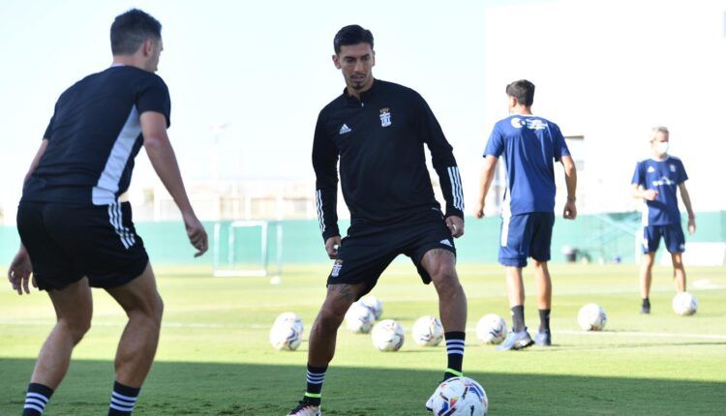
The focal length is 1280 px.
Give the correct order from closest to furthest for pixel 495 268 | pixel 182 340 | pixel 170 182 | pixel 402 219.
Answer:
1. pixel 170 182
2. pixel 402 219
3. pixel 182 340
4. pixel 495 268

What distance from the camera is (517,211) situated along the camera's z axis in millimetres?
11914

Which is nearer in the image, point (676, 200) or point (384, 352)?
point (384, 352)

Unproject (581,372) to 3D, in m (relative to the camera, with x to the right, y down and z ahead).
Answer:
(1.65, 1.25, 9.70)

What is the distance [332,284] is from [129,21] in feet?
6.89

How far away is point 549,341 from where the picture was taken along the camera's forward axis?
12078mm

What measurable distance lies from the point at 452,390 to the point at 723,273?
2902 centimetres

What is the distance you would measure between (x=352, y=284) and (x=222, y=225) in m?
48.3

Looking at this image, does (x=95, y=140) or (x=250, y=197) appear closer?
(x=95, y=140)

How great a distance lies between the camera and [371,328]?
14219 mm

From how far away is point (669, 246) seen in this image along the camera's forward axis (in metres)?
17.1

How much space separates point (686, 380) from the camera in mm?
9102

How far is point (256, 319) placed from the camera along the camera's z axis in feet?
55.8

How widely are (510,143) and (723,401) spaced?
4.37 m

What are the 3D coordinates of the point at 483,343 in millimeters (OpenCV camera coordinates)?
(1165, 1315, 12406)

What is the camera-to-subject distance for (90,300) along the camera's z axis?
6.64m

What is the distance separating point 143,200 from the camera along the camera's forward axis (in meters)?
68.9

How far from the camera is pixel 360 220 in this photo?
774 cm

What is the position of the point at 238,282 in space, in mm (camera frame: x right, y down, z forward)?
(-3199, 1904, 33000)

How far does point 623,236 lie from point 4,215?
33.5 meters

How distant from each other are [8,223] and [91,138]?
61.1 meters

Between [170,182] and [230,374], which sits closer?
[170,182]

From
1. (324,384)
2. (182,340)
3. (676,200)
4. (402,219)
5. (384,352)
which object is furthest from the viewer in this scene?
(676,200)
